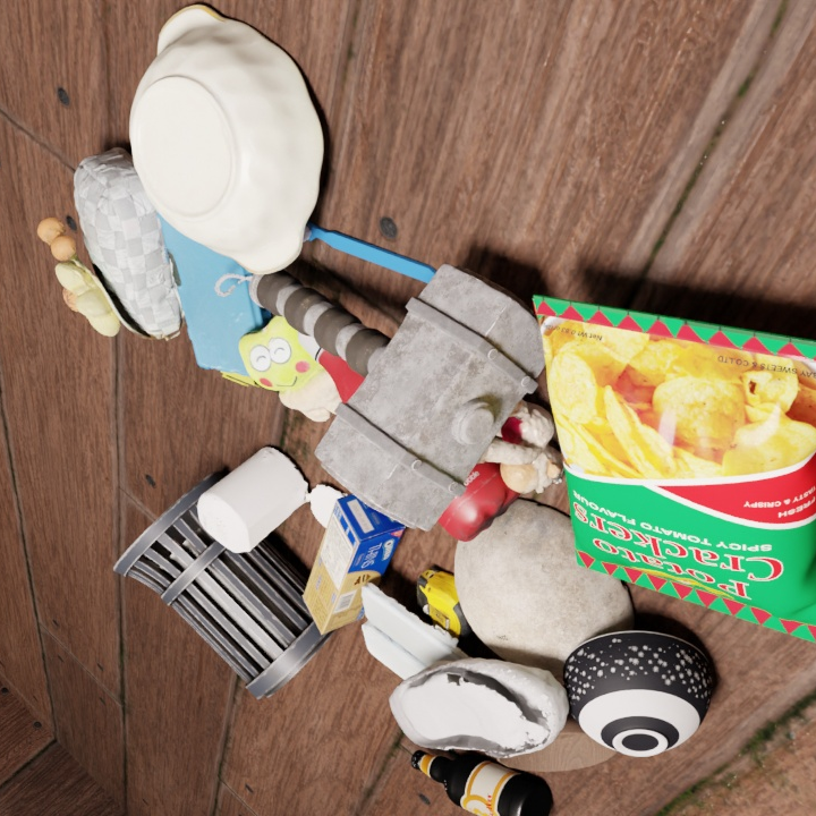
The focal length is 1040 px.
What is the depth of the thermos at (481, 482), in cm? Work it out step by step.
Opposite edges: (308, 336), (466, 541)
Actual size across the view ≈ 22.0 cm
Apparent size = √((466 − 308)² + (541 − 336)²) = 259 px
Depth = focal length × actual size / apparent size = 1040 × 22.0 / 259 = 88.3 cm
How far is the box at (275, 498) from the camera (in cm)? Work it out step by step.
Opposite edges: (196, 515), (342, 494)
Actual size across the view ≈ 15.6 cm
Apparent size = √((342 − 196)² + (515 − 494)²) = 148 px
Depth = focal length × actual size / apparent size = 1040 × 15.6 / 148 = 109.6 cm
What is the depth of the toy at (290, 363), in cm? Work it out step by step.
Opposite edges: (239, 345), (341, 399)
Actual size across the view ≈ 10.8 cm
Apparent size = √((341 − 239)² + (399 − 345)²) = 115 px
Depth = focal length × actual size / apparent size = 1040 × 10.8 / 115 = 97.7 cm
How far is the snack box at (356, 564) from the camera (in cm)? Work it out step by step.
Opposite edges: (376, 510), (319, 631)
Actual size across the view ≈ 13.9 cm
Apparent size = √((376 − 319)² + (631 − 510)²) = 134 px
Depth = focal length × actual size / apparent size = 1040 × 13.9 / 134 = 107.9 cm
